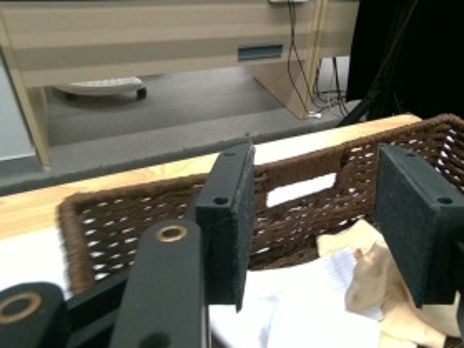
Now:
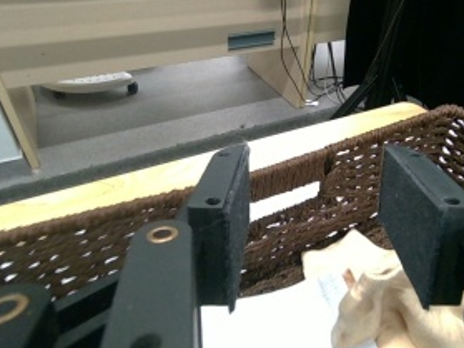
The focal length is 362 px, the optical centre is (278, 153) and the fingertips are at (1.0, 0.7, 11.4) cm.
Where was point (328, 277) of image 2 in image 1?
[340, 255]
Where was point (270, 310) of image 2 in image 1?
[289, 282]
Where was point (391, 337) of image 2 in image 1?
[394, 305]
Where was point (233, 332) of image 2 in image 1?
[259, 298]
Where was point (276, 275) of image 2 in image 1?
[295, 254]
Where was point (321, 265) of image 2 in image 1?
[334, 247]
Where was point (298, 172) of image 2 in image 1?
[320, 163]
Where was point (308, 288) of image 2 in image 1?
[322, 265]
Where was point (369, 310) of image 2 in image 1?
[379, 275]
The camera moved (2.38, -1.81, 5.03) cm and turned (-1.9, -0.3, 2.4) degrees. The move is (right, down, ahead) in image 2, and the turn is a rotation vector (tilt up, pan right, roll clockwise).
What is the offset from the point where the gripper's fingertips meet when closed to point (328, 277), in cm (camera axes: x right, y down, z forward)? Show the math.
Same point in image 1: (340, 255)
Lens distortion: small
With the camera's turn undone = (340, 255) rotated by (1.9, 0.3, -2.4) degrees = (345, 240)
Shift in y = 240 − 277 = -37 px
Pixels from centre = 240 − 153 = 87 px
Depth = (focal length × move down − pixels from centre × move ahead) ÷ shift = (362 × (-1.81) − 87 × 5.03) ÷ (-37) = (-655.22 − 437.61) ÷ (-37) = -1092.83 ÷ (-37) = 29.5 cm
Right of the camera = (x − centre x) × depth ÷ focal length = (328 − 278) × 29.5 ÷ 362 = 4.1 cm
Down from the camera = (y − centre y) × depth ÷ focal length = (277 − 153) × 29.5 ÷ 362 = 10.1 cm
Offset = (right, down, depth) − fingertips = (4.1, 10.1, 29.5) − (1.0, 0.7, 11.4) = (3.1, 9.4, 18.1) cm
If I closed now, would that point be between the fingertips? no
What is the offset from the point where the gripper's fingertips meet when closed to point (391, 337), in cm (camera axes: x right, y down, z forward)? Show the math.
Same point in image 1: (394, 305)
Lens distortion: small
With the camera's turn undone = (394, 305) rotated by (1.9, 0.3, -2.4) degrees = (401, 286)
Shift in y = 286 − 337 = -51 px
Pixels from centre = 286 − 153 = 133 px
Depth = (focal length × move down − pixels from centre × move ahead) ÷ shift = (362 × (-1.81) − 133 × 5.03) ÷ (-51) = (-655.22 − 668.99) ÷ (-51) = -1324.21 ÷ (-51) = 26.0 cm
Right of the camera = (x − centre x) × depth ÷ focal length = (391 − 278) × 26.0 ÷ 362 = 8.1 cm
Down from the camera = (y − centre y) × depth ÷ focal length = (337 − 153) × 26.0 ÷ 362 = 13.2 cm
Offset = (right, down, depth) − fingertips = (8.1, 13.2, 26.0) − (1.0, 0.7, 11.4) = (7.1, 12.5, 14.6) cm
If I closed now, would that point be between the fingertips? no
